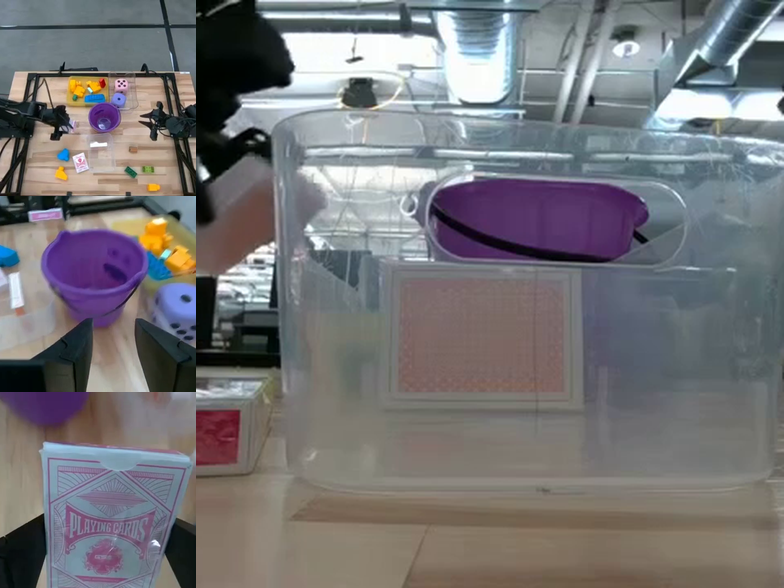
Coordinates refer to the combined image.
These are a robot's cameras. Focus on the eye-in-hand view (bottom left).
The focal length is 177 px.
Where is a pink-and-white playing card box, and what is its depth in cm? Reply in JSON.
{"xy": [113, 520], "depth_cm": 9.0}
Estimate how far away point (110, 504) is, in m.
0.087
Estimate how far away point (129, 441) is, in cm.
23.3
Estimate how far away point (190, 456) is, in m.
0.218
